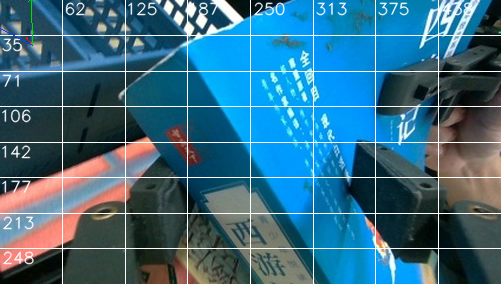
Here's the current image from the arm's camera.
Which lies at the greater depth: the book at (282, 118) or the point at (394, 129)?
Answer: the point at (394, 129)
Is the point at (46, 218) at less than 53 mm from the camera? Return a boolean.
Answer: false
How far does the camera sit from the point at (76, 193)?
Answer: 104 mm
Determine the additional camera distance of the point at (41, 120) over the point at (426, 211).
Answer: 51 mm
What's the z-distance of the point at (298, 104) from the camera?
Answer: 92 mm
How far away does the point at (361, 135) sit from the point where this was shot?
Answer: 130 mm
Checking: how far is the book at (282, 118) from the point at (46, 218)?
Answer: 92 mm
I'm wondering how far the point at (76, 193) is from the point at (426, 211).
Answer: 123 mm
